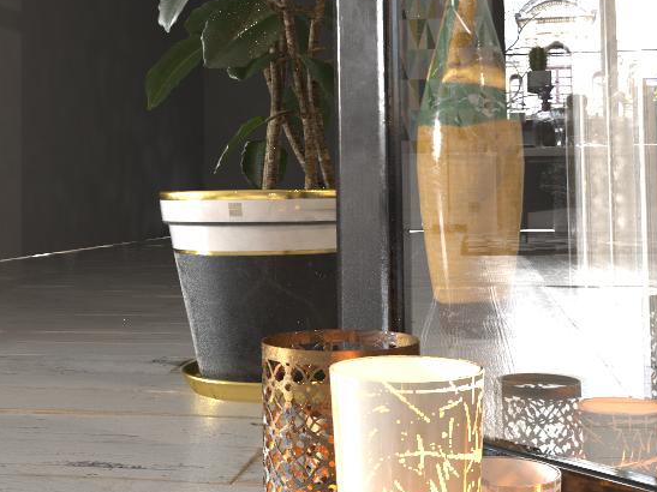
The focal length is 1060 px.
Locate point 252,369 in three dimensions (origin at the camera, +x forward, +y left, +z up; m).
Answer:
(1.51, 0.11, -0.17)

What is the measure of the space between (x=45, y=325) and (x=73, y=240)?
11.1ft

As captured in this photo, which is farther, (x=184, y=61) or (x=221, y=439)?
(x=184, y=61)

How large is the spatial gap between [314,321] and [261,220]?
17 cm

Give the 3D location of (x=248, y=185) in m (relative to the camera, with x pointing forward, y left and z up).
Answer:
(8.20, 0.62, 0.47)

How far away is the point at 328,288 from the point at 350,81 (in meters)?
0.50

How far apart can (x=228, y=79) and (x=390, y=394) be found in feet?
25.6

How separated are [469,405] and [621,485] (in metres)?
0.32

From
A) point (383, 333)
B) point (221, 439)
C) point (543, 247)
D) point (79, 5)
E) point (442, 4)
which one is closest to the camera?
point (383, 333)

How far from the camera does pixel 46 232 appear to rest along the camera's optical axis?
17.5ft

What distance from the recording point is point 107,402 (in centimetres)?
151

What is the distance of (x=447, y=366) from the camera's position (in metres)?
0.60

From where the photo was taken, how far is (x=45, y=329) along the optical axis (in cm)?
232

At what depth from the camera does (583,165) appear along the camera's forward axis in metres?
0.84

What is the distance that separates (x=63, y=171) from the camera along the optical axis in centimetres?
552

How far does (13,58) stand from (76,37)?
2.61ft

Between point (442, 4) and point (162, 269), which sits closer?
point (442, 4)

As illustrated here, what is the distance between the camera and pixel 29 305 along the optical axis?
9.32 ft

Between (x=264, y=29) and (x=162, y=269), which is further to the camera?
(x=162, y=269)

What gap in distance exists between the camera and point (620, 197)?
2.65 ft

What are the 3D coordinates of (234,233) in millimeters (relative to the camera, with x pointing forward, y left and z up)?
(1468, 129, 18)

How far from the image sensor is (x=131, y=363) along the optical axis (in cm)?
185

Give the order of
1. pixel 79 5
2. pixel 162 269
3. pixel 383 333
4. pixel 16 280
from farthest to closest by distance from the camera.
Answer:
pixel 79 5 → pixel 162 269 → pixel 16 280 → pixel 383 333
